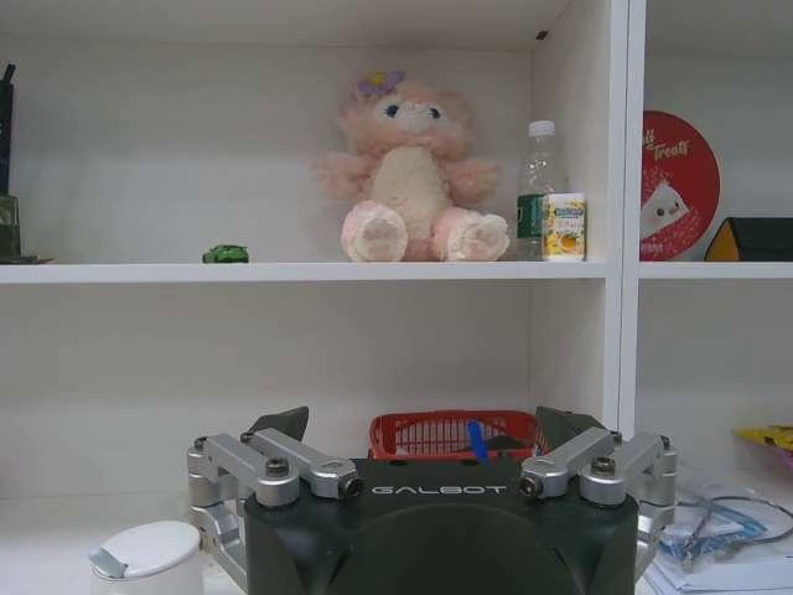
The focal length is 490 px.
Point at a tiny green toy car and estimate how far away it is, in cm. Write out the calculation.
Position in the image: (226, 253)
Edge pixels: (203, 254), (248, 254)
Span in pixels = 248 - 203 = 45 px
True span ~ 5.8 cm
Depth = focal length * true span / span in pixels = 490 * 5.8 / 45 = 63.2 cm
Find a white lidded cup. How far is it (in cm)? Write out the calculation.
Position in the image: (146, 553)
Edge pixels: (89, 557), (202, 557)
Span in pixels = 202 - 89 = 113 px
True span ~ 9.3 cm
Depth = focal length * true span / span in pixels = 490 * 9.3 / 113 = 40.3 cm
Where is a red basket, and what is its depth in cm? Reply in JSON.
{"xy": [454, 435], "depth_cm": 76.7}
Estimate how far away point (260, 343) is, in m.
0.748
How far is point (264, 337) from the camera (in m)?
0.748
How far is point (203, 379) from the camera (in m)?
0.746
